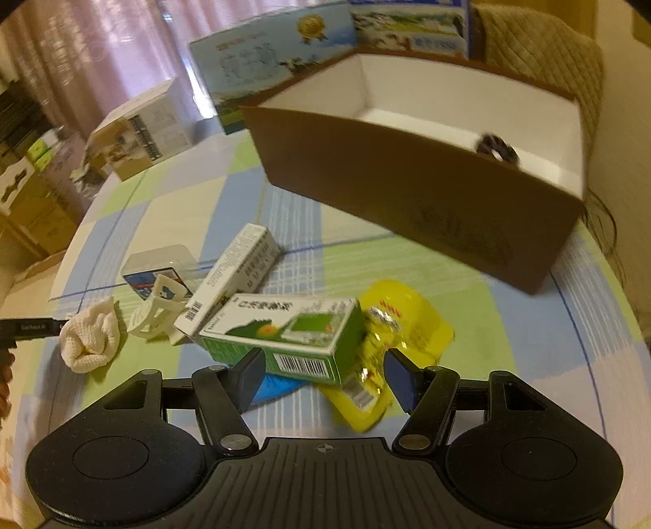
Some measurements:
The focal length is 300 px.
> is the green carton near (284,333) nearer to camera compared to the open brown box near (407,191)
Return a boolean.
true
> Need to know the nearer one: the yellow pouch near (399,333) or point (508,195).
point (508,195)
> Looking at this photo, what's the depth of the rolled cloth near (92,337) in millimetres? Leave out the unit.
253
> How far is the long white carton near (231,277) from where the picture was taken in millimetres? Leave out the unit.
264
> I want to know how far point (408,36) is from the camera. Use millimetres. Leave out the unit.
392
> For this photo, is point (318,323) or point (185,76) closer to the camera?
point (318,323)
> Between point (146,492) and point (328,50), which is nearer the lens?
point (146,492)
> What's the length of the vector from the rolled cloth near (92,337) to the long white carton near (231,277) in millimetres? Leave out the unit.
179
